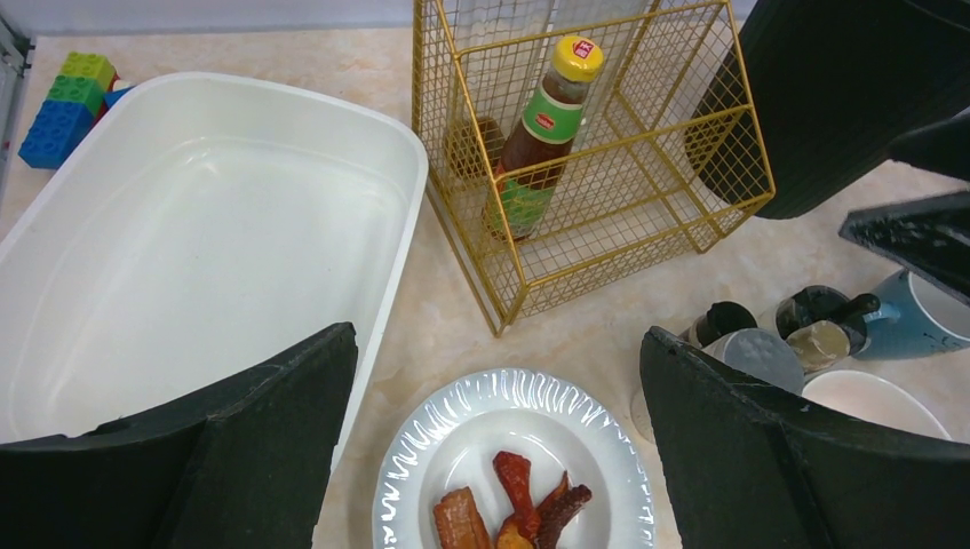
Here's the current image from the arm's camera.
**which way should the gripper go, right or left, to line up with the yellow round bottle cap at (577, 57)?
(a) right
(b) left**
a

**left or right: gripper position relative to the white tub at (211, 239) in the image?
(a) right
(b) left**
a

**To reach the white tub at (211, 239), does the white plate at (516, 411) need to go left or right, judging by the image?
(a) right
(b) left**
b

